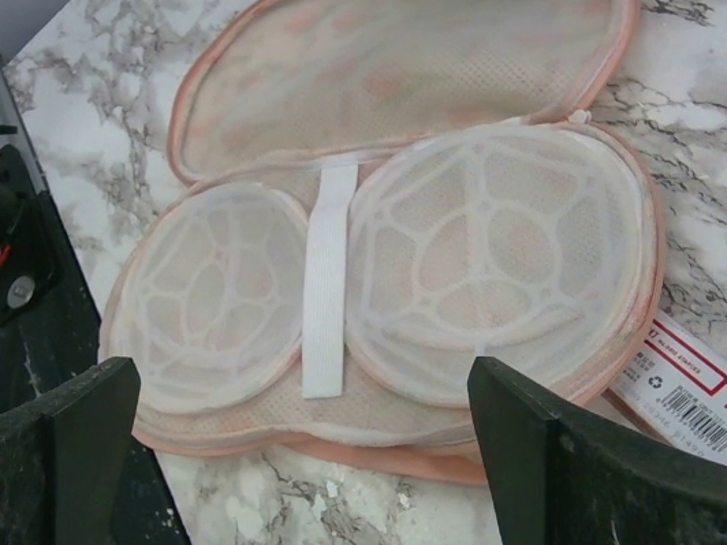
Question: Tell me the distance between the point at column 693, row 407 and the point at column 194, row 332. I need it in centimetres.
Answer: That's roughly 25.1 centimetres.

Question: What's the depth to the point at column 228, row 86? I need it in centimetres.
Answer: Roughly 44.8 centimetres from the viewpoint.

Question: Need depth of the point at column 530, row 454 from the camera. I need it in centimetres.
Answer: It's roughly 10.6 centimetres from the lens.

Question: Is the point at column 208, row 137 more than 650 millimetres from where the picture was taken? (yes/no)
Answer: no

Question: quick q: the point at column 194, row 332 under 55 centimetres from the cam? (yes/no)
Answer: yes

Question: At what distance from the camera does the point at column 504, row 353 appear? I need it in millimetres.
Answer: Its depth is about 263 millimetres.

